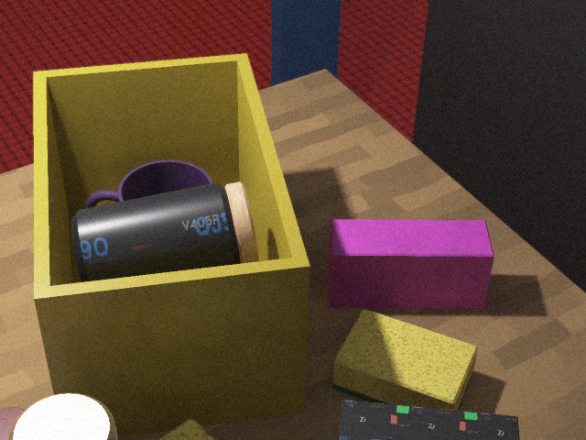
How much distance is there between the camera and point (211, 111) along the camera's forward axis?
1.00 metres

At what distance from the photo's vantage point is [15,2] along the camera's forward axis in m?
3.16

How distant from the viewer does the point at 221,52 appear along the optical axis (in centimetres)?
296.1

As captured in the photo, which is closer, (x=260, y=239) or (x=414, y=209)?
(x=260, y=239)

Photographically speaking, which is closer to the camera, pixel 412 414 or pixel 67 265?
pixel 412 414

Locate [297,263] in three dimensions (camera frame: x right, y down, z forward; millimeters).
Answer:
(3, 32, 757)

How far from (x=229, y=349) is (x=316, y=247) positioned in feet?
0.81

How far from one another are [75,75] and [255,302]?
31.5 cm

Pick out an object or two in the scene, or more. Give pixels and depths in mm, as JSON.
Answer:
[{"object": "block", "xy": [408, 264], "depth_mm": 922}, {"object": "jar", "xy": [165, 233], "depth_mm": 798}]

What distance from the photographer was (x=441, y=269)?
92.6 centimetres

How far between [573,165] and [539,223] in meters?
0.11

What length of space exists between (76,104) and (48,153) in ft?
0.39

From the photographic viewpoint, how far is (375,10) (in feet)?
10.38

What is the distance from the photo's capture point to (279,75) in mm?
2252

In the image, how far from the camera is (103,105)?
0.97 meters

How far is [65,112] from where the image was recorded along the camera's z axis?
3.176ft

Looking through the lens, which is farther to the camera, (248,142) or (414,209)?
(414,209)

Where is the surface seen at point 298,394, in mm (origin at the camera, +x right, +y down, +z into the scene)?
(5, 145, 850)
